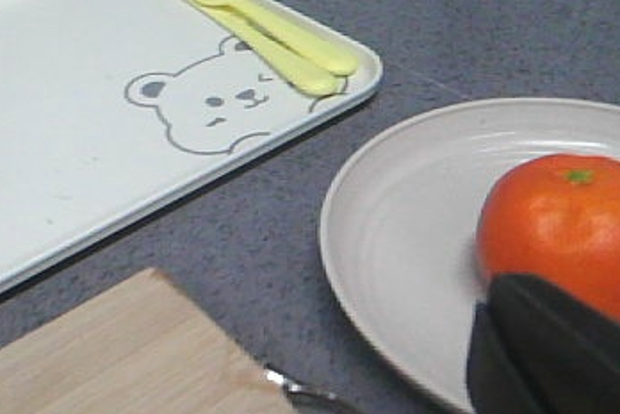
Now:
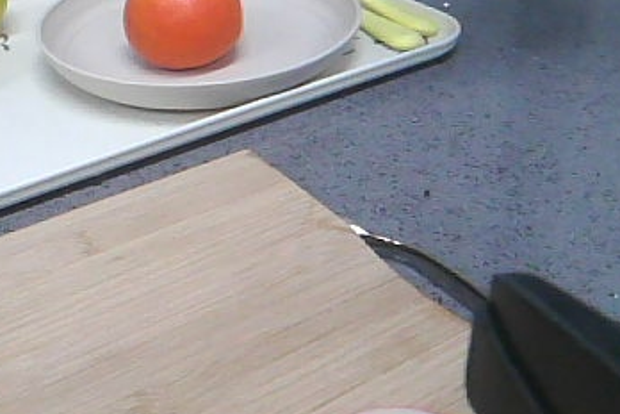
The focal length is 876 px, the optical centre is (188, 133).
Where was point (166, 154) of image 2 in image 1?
[61, 265]
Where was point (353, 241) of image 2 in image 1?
[278, 405]
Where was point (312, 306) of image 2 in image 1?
out of view
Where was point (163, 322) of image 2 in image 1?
out of view
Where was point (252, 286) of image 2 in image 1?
out of view
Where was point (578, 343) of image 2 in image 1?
on the gripper
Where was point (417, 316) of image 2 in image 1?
out of view
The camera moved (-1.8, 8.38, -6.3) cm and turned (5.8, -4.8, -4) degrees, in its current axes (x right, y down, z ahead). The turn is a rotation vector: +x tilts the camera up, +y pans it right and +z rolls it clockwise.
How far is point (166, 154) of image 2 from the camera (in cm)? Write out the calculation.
Same point in image 1: (61, 265)
Lens distortion: small
Without the rotation = (61, 265) rotated by (-5.8, 4.8, 4) degrees = (121, 349)
Parallax in y = 349 − 154 = 195 px
Pixels from centre = 349 − 133 = 216 px
Depth = (focal length × move down − pixels from centre × move ahead) / parallax = (876 × 8.38 − 216 × (-6.3)) / 195 = (7340.88 − (-1360.8)) / 195 = 8701.68 / 195 = 44.6 cm
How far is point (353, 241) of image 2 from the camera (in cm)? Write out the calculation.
Same point in image 1: (278, 405)
Lens distortion: small
Without the rotation = (278, 405) rotated by (-5.8, 4.8, 4) degrees = (334, 518)
Parallax in y = 518 − 241 = 277 px
Pixels from centre = 518 − 133 = 385 px
Depth = (focal length × move down − pixels from centre × move ahead) / parallax = (876 × 8.38 − 385 × (-6.3)) / 277 = (7340.88 − (-2425.5)) / 277 = 9766.38 / 277 = 35.3 cm
